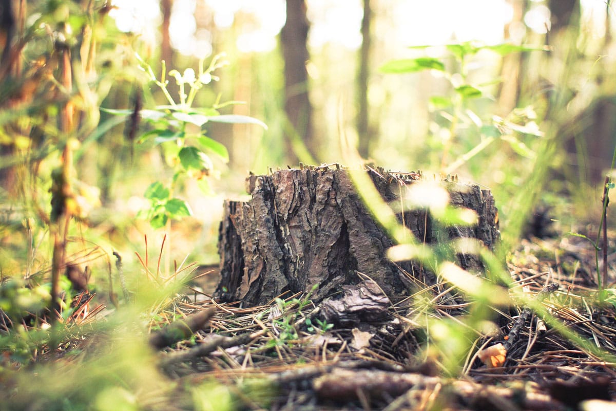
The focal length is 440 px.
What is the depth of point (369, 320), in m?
0.351
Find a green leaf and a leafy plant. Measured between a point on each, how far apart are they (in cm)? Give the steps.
Green leaf: at (412, 65), depth ≈ 56.8 cm
Leafy plant: at (183, 135), depth ≈ 43.0 cm
Difference in the image plane ≈ 27.9 cm
Depth difference = 56.8 − 43.0 = 13.8 cm
Distance = √(difference in the image plane² + depth difference²) = √(27.9² + 13.8²) = 31.1 cm
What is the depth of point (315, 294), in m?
0.386
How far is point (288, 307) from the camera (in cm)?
38.1
